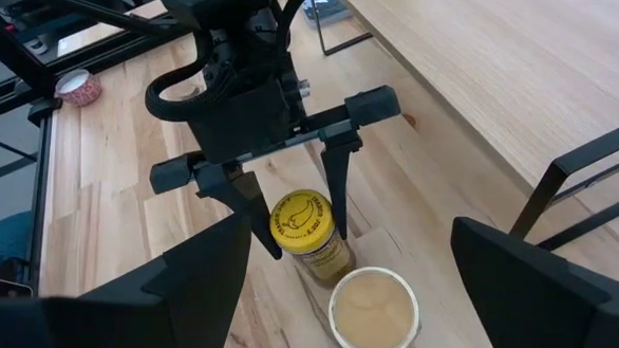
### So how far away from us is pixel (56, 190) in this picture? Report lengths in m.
About 0.505 m

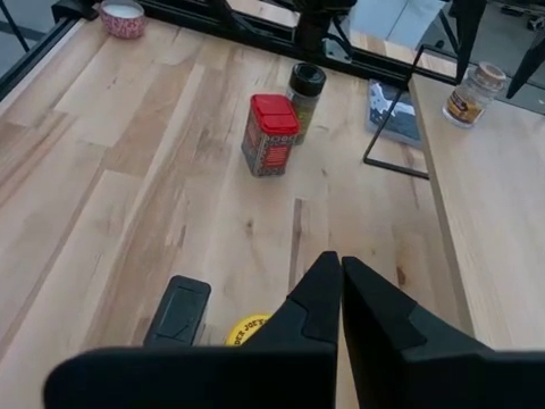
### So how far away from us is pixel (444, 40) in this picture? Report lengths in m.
About 2.771 m

